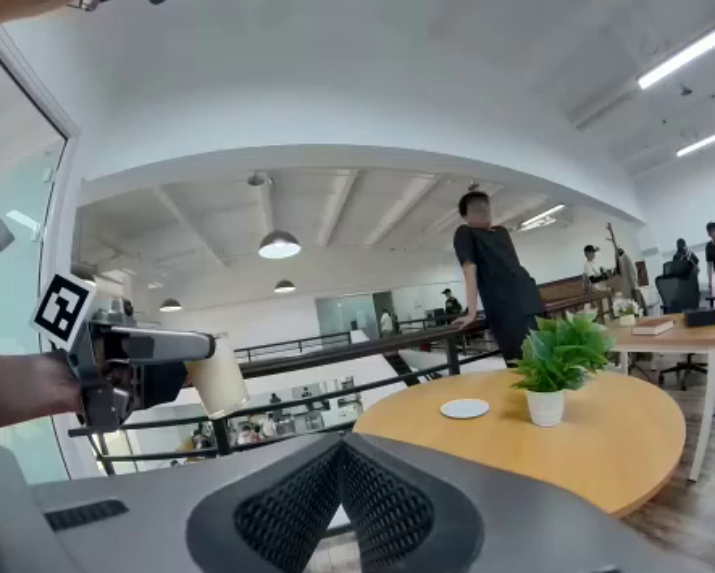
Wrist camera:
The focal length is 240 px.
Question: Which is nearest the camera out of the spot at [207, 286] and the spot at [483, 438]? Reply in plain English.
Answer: In this photo, of the spot at [207, 286] and the spot at [483, 438], the one closer to the camera is the spot at [483, 438].

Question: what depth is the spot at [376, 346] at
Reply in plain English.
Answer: The camera sees the spot at [376, 346] at a depth of 4.1 ft.

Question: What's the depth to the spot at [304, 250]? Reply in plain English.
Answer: The camera is separated from the spot at [304, 250] by 22.3 ft.

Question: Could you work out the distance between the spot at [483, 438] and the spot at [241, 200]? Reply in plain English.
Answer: A string stretched from the spot at [483, 438] to the spot at [241, 200] would measure 15.9 ft.

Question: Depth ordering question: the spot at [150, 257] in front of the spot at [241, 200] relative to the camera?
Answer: No

